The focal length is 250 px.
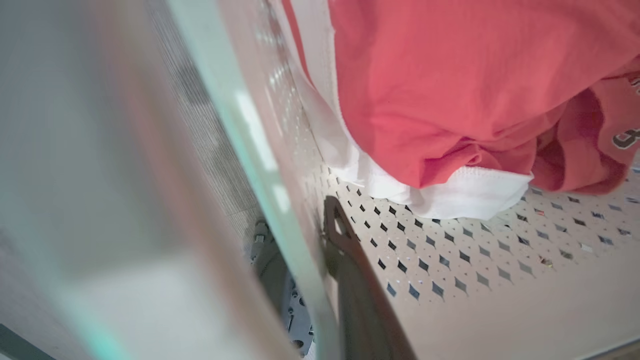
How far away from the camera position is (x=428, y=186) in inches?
7.09

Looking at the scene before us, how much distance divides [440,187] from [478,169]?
0.093ft

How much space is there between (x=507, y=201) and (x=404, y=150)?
107 mm

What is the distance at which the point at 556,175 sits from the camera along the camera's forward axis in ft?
0.597

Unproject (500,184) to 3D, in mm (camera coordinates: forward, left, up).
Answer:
(175, -132, -8)

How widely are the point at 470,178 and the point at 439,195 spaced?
0.078ft

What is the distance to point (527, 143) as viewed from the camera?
0.170 meters

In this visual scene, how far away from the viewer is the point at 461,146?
16.4cm

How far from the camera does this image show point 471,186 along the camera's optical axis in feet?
0.577

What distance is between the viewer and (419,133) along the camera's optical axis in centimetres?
14.8

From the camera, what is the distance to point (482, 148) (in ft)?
0.554

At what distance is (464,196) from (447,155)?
0.127 ft

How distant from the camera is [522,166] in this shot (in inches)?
6.92

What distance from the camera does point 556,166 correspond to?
0.596 ft

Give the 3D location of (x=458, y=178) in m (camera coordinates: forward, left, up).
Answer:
(0.173, -0.099, -0.004)

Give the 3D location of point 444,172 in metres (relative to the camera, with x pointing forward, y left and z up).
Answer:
(0.164, -0.084, 0.000)
